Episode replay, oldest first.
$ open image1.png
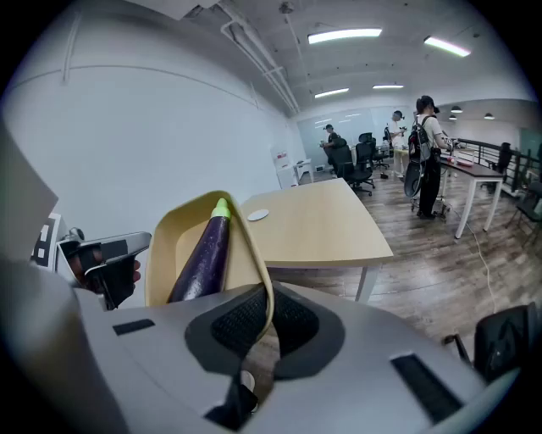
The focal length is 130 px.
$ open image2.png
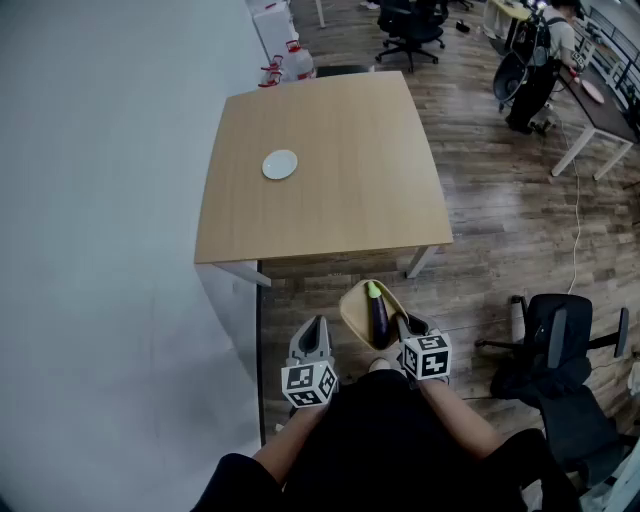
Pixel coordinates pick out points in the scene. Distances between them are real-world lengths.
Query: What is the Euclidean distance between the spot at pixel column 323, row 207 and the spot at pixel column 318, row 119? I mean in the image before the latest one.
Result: 5.14 metres.
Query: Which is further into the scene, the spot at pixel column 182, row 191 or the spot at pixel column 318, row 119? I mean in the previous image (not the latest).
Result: The spot at pixel column 318, row 119.
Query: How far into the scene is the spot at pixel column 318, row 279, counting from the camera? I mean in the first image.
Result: 1.04 metres.
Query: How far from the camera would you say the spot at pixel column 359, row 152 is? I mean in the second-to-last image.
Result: 1.96 metres.
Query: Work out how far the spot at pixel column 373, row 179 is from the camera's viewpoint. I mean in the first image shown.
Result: 2.68 metres.
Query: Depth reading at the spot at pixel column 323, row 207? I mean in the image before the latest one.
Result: 0.68 metres.
